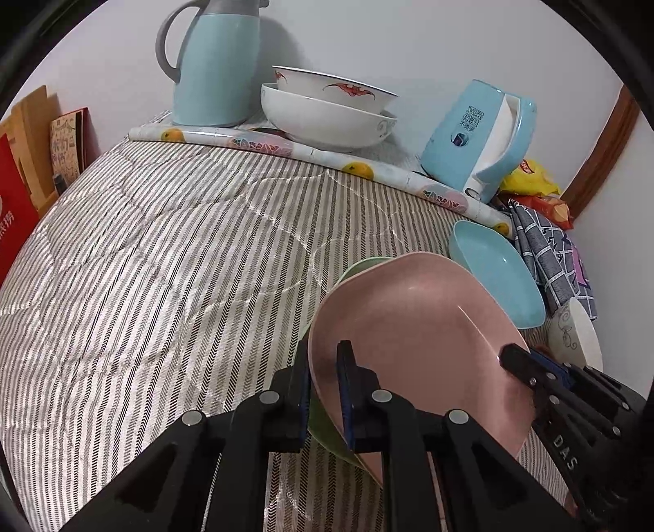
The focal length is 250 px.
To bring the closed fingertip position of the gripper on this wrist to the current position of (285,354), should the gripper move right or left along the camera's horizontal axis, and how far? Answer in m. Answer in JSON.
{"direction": "left", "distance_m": 0.023}

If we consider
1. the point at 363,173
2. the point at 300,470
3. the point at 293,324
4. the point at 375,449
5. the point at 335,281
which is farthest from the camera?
the point at 363,173

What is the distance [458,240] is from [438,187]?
0.09 metres

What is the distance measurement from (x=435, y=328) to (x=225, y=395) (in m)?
0.14

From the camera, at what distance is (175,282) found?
157mm

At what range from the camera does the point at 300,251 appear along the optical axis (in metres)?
0.20

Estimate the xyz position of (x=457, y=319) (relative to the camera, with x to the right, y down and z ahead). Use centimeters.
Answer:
(9.4, 2.4, 15.8)

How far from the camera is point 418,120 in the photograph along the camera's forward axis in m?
0.38

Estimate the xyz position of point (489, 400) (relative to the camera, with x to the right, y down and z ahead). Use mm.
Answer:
(110, 76, 126)

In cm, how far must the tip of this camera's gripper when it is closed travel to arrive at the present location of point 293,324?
3.9

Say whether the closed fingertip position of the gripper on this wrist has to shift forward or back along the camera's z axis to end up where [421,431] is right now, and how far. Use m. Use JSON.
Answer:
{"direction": "back", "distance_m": 0.064}

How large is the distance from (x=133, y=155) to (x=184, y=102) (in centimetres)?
10.4

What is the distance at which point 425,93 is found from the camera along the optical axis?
1.085 feet

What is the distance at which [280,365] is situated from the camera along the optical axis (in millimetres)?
145

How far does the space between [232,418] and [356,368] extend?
5.1 centimetres

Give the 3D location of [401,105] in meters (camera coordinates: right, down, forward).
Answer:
(0.143, -0.328, 0.359)

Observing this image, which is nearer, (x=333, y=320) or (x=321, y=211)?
(x=333, y=320)

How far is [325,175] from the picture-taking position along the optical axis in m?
0.28

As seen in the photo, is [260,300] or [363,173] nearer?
[260,300]

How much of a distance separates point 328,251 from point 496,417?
0.18 meters

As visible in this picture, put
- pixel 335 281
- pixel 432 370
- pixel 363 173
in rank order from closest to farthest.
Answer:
pixel 432 370, pixel 335 281, pixel 363 173

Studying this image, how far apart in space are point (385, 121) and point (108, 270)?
1.053 feet

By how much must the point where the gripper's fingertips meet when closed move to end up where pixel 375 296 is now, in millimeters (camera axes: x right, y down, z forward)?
(30, -28, 14)

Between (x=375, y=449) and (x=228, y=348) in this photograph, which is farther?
(x=228, y=348)

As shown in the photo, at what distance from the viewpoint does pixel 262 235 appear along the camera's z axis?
0.20 m

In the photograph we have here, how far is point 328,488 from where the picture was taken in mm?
108

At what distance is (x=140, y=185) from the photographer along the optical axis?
0.20m
